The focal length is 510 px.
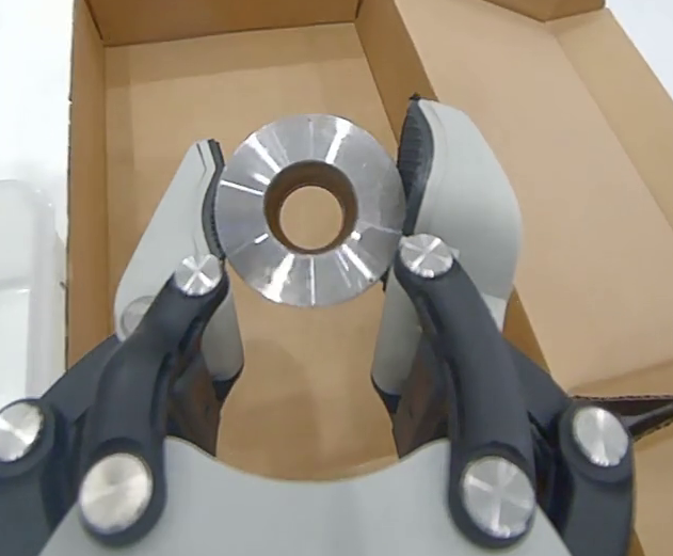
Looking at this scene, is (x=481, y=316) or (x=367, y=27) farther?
(x=367, y=27)

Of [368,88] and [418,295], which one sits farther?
[368,88]

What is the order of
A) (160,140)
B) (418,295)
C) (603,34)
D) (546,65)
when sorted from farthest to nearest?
(603,34), (546,65), (160,140), (418,295)

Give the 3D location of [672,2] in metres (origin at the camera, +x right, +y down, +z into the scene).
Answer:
(1.035, -0.812, 1.376)

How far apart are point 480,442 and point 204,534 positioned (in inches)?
1.34

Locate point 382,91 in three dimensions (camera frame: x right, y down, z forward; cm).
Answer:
(3.3, -13.8, 36.8)

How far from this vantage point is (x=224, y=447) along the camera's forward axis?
0.294m

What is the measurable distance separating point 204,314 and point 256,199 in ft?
0.104

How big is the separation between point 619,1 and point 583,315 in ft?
4.927

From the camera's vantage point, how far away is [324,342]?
31.5 centimetres

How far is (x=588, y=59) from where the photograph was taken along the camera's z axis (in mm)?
430

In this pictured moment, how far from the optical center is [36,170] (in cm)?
33.1

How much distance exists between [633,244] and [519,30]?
7.89 inches

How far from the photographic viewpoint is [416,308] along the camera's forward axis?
90mm

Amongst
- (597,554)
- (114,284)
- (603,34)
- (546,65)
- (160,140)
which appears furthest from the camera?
(603,34)

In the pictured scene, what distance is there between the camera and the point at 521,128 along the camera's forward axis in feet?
1.082

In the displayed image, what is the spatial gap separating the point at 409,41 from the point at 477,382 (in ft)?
0.973

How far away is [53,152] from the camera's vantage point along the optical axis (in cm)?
33.6

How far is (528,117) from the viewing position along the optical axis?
0.341 meters

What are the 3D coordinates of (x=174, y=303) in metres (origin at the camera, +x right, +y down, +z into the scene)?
(-0.027, 0.004, 0.087)

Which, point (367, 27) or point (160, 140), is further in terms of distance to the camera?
point (367, 27)

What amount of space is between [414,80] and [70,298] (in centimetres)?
23.5

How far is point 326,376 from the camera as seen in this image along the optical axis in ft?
1.016
